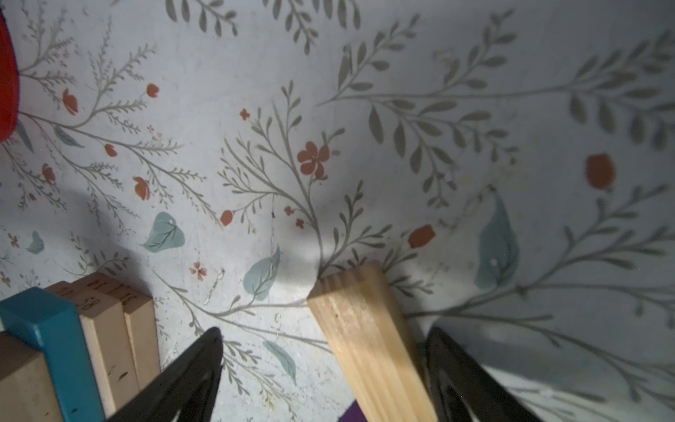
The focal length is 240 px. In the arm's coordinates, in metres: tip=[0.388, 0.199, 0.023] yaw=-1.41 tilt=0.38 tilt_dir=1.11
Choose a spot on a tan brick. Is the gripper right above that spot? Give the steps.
Tan brick: at (361, 336)
Going straight down, the gripper lands at: (322, 341)
Error right in the picture ≈ 0.015 m
Error up in the picture ≈ 0.007 m
Picture right, in the arm's axes = (cos(yaw), sin(yaw)) = (cos(-1.41), sin(-1.41)) = (0.160, -0.987)
Picture up, in the arm's axes = (-sin(yaw), cos(yaw)) = (0.987, 0.160)
Move = error right * picture right + error up * picture up = 0.015 * (0.160, -0.987) + 0.007 * (0.987, 0.160) = (0.009, -0.014) m
Goal = tip + move = (0.388, 0.199) + (0.009, -0.014) = (0.397, 0.185) m
Length of the move = sqrt(0.009^2 + (-0.014)^2) = 0.017 m
Lined up (within 0.02 m)? 0.017 < 0.02, so yes
